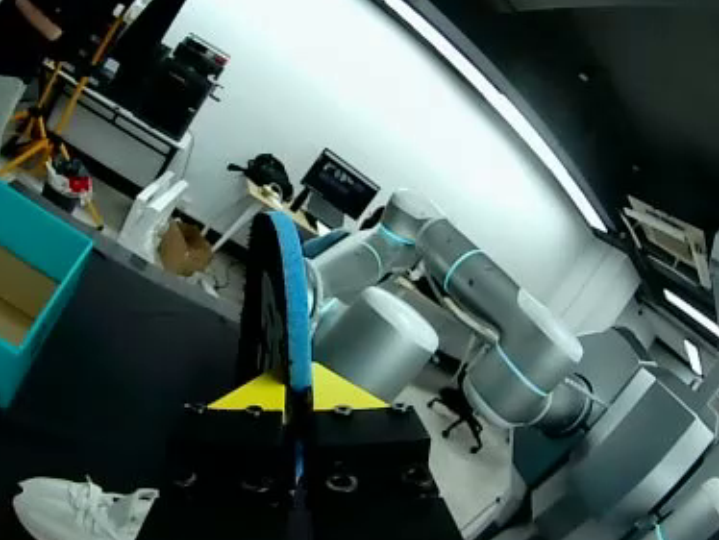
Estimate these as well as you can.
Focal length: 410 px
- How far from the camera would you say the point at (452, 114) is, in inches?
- It's roughly 132 inches from the lens.
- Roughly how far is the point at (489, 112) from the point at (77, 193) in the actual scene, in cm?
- Roughly 339 centimeters in a straight line.
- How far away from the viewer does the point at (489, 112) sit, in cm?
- 344 centimeters from the camera.
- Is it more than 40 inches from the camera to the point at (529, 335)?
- no
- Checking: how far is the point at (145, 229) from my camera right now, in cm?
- It's 225 centimeters away.
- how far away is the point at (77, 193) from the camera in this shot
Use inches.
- 72 inches from the camera.
